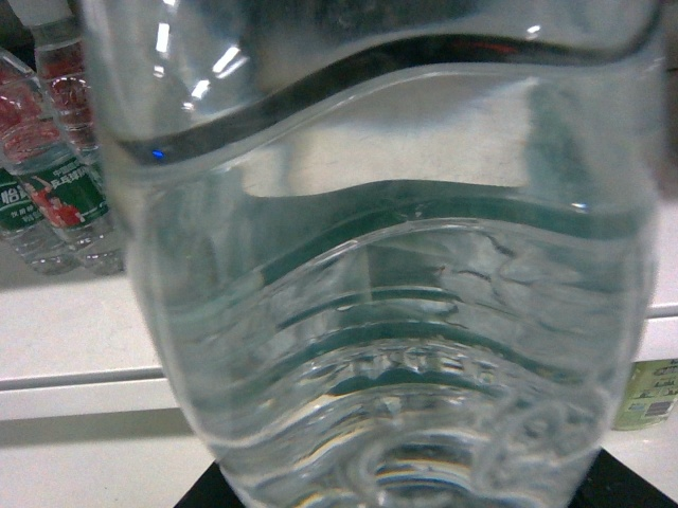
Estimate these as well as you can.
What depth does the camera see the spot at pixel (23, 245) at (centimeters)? About 38.6 centimeters
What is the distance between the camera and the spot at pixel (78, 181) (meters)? About 0.339 meters
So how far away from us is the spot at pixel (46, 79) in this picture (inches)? About 11.8 inches
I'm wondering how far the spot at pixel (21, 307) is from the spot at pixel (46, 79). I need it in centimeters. About 22.2 centimeters
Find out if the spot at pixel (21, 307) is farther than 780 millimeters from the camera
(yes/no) No
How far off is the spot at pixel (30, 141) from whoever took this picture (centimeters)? About 31.3 centimeters
